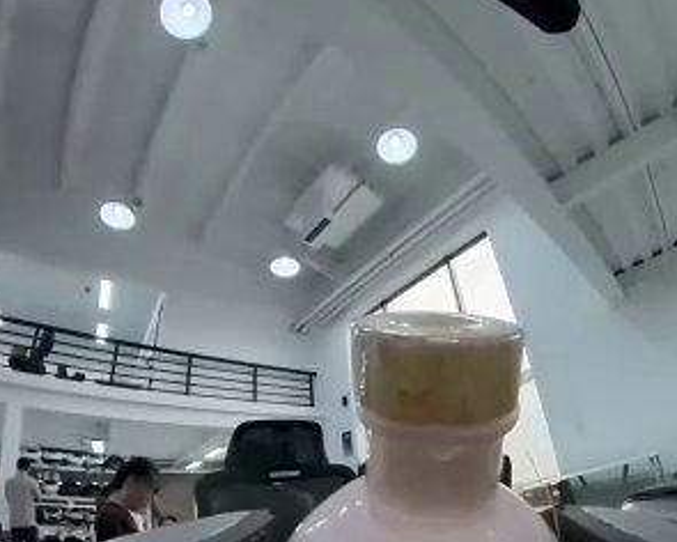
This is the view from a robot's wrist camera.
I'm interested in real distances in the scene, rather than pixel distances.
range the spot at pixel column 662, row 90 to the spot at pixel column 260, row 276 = 7.61 meters
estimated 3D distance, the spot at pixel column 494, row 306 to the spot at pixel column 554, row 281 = 1.11 meters
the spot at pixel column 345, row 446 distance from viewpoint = 6.11 meters
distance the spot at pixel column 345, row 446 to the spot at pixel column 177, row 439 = 3.29 meters
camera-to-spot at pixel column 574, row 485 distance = 2.59 meters
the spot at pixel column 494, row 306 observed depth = 4.82 meters
